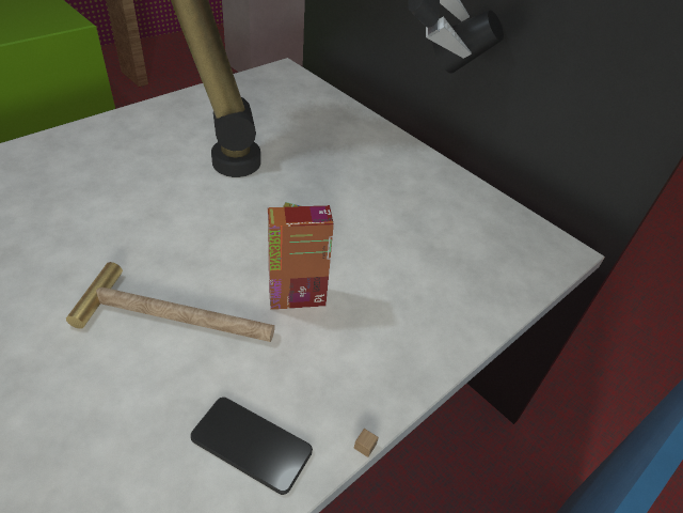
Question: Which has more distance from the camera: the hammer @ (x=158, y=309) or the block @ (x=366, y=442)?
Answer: hammer

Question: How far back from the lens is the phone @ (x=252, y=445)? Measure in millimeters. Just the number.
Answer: 659

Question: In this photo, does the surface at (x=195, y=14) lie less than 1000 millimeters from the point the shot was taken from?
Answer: yep

